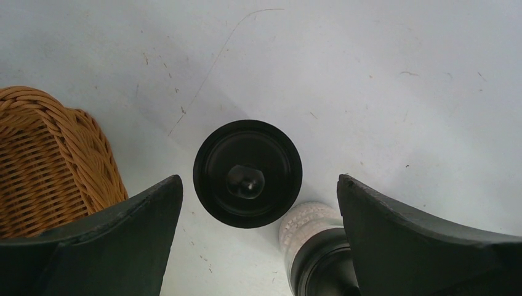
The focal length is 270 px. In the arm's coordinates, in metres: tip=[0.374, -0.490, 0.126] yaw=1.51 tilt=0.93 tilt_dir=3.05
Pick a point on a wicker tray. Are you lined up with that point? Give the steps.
Wicker tray: pixel (60, 180)
Where the gripper would land, going straight down: (259, 180)
Gap right in the picture ≈ -0.183 m
Gap up in the picture ≈ -0.005 m
Picture right, in the arm's axes = (cos(yaw), sin(yaw)) = (cos(1.51), sin(1.51)) = (0.061, 0.998)
Picture up, in the arm's axes = (-sin(yaw), cos(yaw)) = (-0.998, 0.061)
Move = gap right · picture right + gap up · picture up = -0.183 · (0.061, 0.998) + (-0.005) · (-0.998, 0.061) = (-0.006, -0.183) m
Goal = tip + move = (0.374, -0.490) + (-0.006, -0.183) = (0.368, -0.673) m
Distance to move = √((-0.006)² + (-0.183)²) = 0.183 m
Lined up (within 0.02 m)? 0.183 ≥ 0.02, so no
